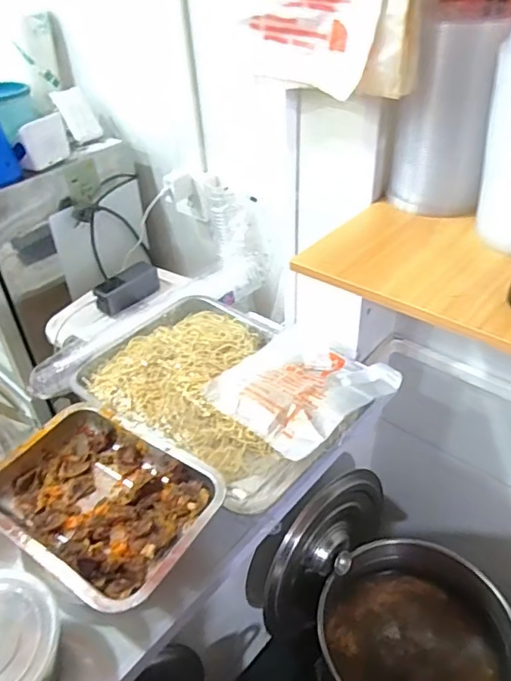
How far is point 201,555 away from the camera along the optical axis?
607 millimetres

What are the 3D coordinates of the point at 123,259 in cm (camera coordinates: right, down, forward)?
(-28.9, -17.8, 116.4)

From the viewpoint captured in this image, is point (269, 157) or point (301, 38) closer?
point (301, 38)

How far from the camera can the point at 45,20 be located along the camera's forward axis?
1134 mm

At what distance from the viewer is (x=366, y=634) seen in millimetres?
932

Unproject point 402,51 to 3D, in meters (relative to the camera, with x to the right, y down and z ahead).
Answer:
(0.142, -0.281, 0.536)

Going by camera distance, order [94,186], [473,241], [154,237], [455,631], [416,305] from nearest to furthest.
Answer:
[416,305]
[473,241]
[455,631]
[94,186]
[154,237]

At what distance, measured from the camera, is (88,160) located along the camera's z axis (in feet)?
3.663

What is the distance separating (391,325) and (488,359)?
161 millimetres

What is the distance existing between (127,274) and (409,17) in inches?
26.77

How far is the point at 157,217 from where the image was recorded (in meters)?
1.215

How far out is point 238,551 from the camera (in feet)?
2.031

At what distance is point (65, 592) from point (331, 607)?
1.939ft

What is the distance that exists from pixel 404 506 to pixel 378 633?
0.333 metres

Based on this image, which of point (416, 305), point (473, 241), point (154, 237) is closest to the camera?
point (416, 305)

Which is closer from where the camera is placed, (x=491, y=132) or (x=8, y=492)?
(x=491, y=132)

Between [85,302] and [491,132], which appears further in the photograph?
[85,302]

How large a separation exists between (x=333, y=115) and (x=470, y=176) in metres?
0.179

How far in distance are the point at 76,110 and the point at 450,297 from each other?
91.5 cm

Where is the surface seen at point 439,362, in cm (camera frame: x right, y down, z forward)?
(30.1, 3.6, 89.4)

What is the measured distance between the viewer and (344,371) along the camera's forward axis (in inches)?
30.31

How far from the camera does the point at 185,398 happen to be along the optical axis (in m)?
0.749

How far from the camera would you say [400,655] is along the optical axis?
2.955 feet
